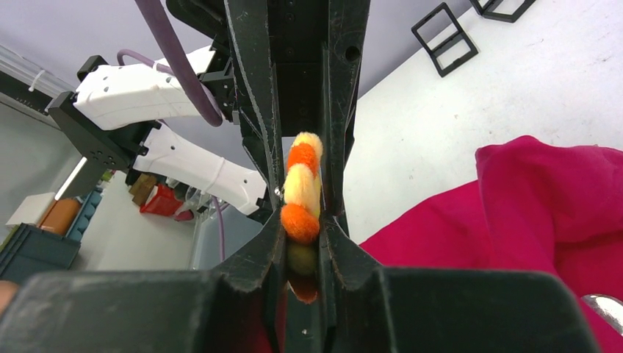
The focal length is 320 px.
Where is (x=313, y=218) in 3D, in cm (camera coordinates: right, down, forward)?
(0.1, 1.5, 11.4)

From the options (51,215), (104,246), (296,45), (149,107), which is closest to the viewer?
(296,45)

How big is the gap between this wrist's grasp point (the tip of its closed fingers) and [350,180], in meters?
0.482

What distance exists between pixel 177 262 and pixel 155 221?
387 millimetres

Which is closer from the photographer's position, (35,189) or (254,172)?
(254,172)

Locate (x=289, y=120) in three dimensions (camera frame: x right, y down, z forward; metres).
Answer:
(-0.013, -0.037, 0.210)

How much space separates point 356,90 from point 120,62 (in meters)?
0.405

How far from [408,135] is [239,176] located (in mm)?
302

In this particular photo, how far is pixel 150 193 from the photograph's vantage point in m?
2.534

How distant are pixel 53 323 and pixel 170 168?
1.560ft

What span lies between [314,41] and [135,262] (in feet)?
8.700

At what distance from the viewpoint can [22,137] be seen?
7.982 ft

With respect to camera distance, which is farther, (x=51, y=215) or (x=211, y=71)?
(x=51, y=215)

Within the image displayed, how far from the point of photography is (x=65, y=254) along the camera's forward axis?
197.4 cm

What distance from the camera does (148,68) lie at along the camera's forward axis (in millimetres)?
347

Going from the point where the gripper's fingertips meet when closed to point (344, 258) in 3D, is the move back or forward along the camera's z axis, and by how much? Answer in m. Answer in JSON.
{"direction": "back", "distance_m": 0.064}

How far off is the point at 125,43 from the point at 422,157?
609 millimetres

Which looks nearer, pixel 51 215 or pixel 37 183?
pixel 51 215

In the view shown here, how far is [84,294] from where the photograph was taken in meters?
0.032

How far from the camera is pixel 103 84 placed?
36.0cm

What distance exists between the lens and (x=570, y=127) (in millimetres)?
374

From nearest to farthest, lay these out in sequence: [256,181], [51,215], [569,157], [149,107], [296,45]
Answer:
[296,45], [569,157], [149,107], [256,181], [51,215]

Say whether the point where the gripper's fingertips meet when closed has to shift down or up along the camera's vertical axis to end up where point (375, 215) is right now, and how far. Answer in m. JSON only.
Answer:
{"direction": "down", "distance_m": 0.047}

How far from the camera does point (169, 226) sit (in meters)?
2.688

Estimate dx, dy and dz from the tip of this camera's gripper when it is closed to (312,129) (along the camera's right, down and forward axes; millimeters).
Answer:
(5, -49, 65)

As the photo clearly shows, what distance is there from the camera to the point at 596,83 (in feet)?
1.234

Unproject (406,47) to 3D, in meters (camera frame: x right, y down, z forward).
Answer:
(0.207, -0.273, 0.674)
